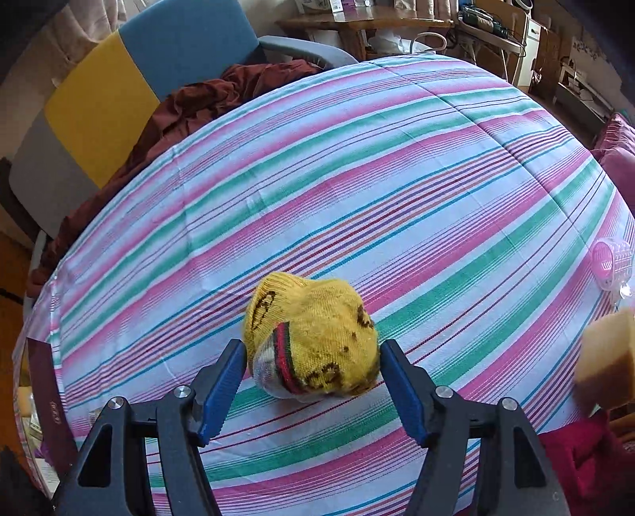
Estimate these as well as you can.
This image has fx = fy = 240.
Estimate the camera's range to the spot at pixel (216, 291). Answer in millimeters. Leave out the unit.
175
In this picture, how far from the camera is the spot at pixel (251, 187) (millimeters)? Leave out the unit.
207
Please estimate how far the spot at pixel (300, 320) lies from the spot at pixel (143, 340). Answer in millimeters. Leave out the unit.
165
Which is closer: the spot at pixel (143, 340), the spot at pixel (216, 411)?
spot at pixel (216, 411)
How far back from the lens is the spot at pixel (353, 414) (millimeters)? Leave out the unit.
123
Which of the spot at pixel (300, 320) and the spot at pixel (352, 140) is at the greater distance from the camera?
spot at pixel (352, 140)
